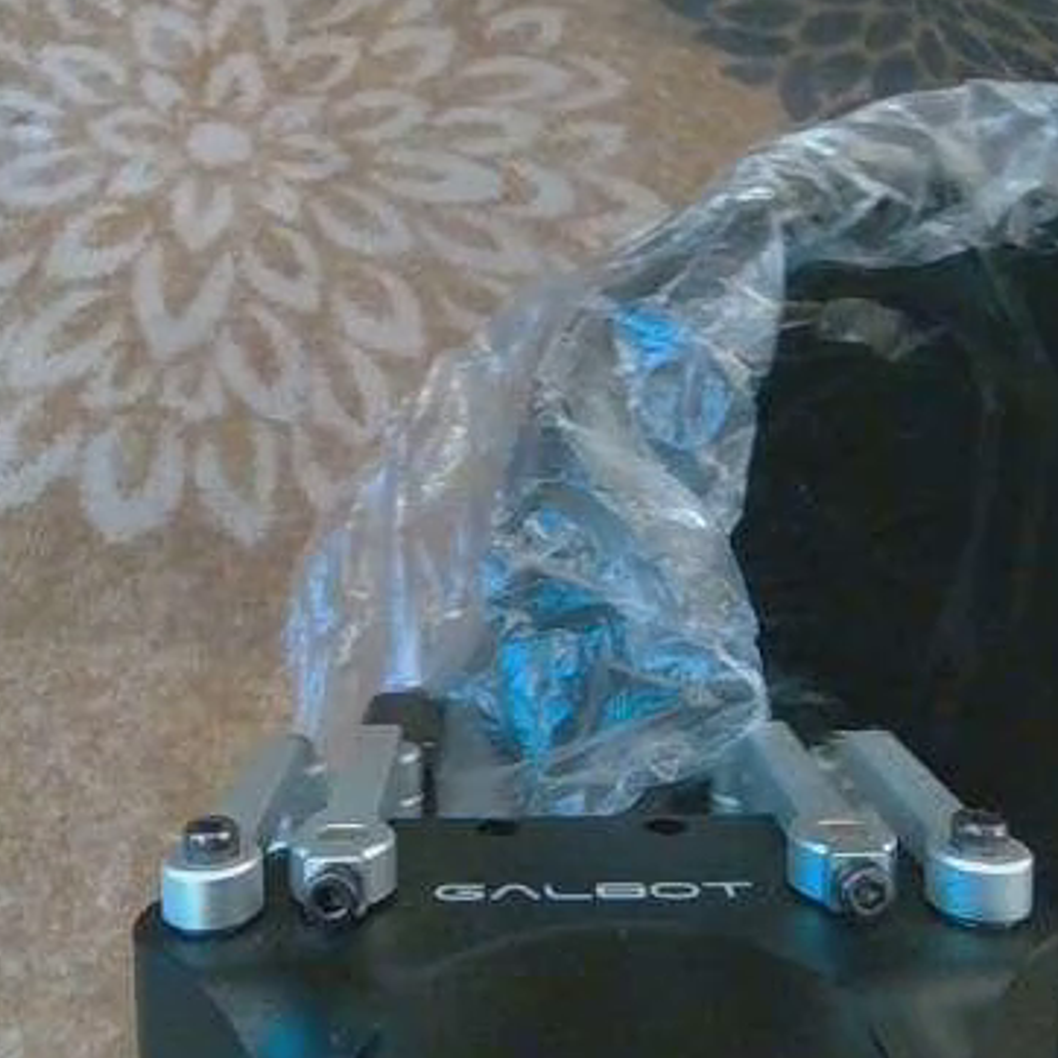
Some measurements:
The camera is 42.3 cm above the floor.
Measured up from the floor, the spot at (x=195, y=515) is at 0.0 cm.
